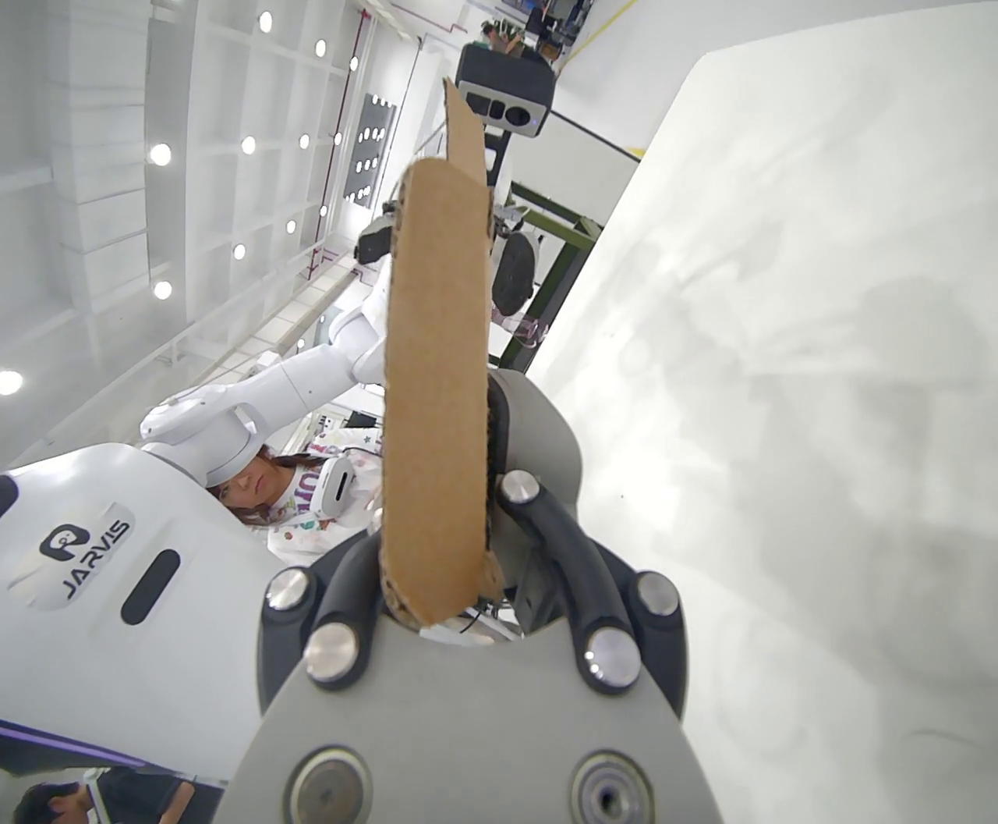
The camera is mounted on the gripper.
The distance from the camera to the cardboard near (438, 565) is 7cm.
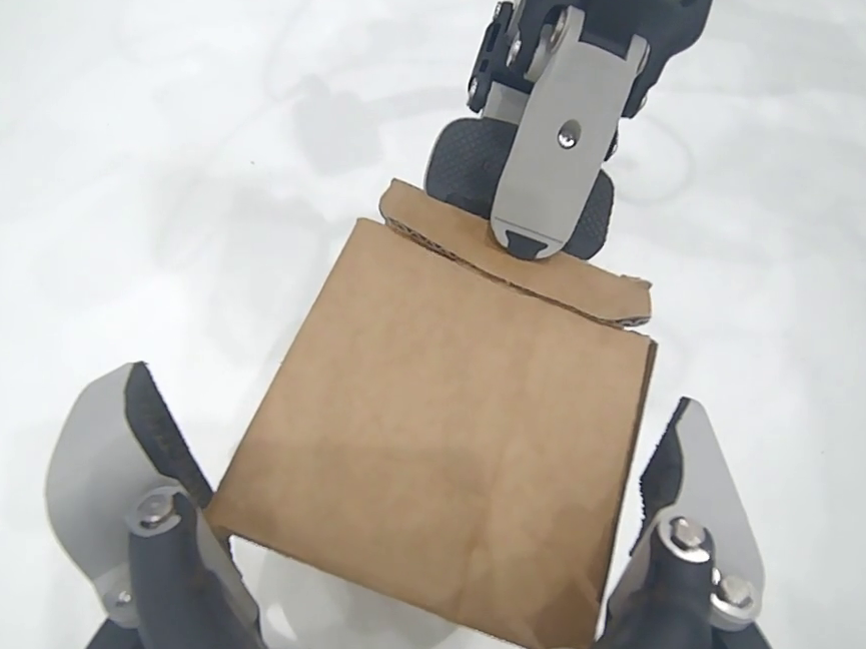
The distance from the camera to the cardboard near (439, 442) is 11cm.
